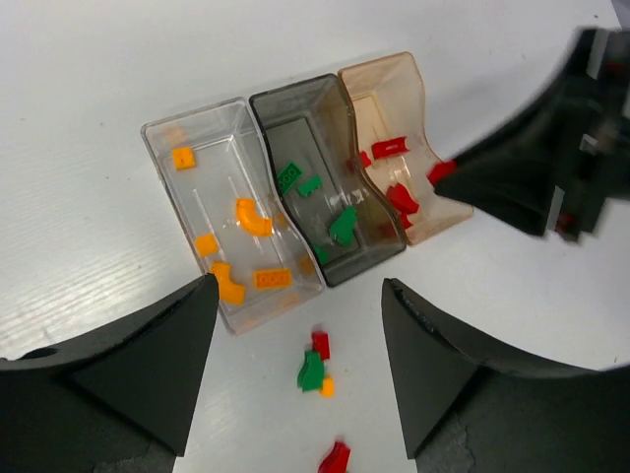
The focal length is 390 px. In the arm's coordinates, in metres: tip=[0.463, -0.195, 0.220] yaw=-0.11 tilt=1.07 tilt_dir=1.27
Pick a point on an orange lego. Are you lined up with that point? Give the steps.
Orange lego: pixel (230, 291)
Where the gripper would land if it went straight down: (237, 292)
Gap right in the image: about -0.005 m
Gap up in the image: about 0.001 m
Image right, in the arm's axes = (cos(yaw), sin(yaw)) = (cos(-0.11), sin(-0.11)) = (0.994, -0.110)
Image up, in the arm's axes = (-sin(yaw), cos(yaw)) = (0.110, 0.994)
Move = gap right * image right + gap up * image up = -0.005 * (0.994, -0.110) + 0.001 * (0.110, 0.994) = (-0.005, 0.002) m
Target = tip + move = (0.463, -0.195) + (-0.005, 0.002) = (0.458, -0.193) m
Length of the move = sqrt((-0.005)^2 + 0.002^2) = 0.005 m
Lined up (within 0.02 m)? 0.005 < 0.02, so yes
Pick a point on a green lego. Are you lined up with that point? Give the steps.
Green lego: pixel (340, 231)
Where the gripper would land if it went straight down: (237, 292)
Gap right in the image: about 0.090 m
Gap up in the image: about 0.057 m
Image right, in the arm's axes = (cos(yaw), sin(yaw)) = (cos(-0.11), sin(-0.11)) = (0.994, -0.110)
Image up, in the arm's axes = (-sin(yaw), cos(yaw)) = (0.110, 0.994)
Move = gap right * image right + gap up * image up = 0.090 * (0.994, -0.110) + 0.057 * (0.110, 0.994) = (0.096, 0.047) m
Target = tip + move = (0.463, -0.195) + (0.096, 0.047) = (0.559, -0.148) m
Length of the move = sqrt(0.096^2 + 0.047^2) = 0.107 m
Lined up (within 0.02 m)? 0.107 >= 0.02, so no
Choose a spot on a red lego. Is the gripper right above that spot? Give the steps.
Red lego: pixel (397, 194)
Where the gripper would land if it went straight down: (237, 292)
Gap right in the image: about 0.151 m
Gap up in the image: about 0.098 m
Image right, in the arm's axes = (cos(yaw), sin(yaw)) = (cos(-0.11), sin(-0.11)) = (0.994, -0.110)
Image up, in the arm's axes = (-sin(yaw), cos(yaw)) = (0.110, 0.994)
Move = gap right * image right + gap up * image up = 0.151 * (0.994, -0.110) + 0.098 * (0.110, 0.994) = (0.161, 0.081) m
Target = tip + move = (0.463, -0.195) + (0.161, 0.081) = (0.624, -0.114) m
Length of the move = sqrt(0.161^2 + 0.081^2) = 0.180 m
Lined up (within 0.02 m)? 0.180 >= 0.02, so no
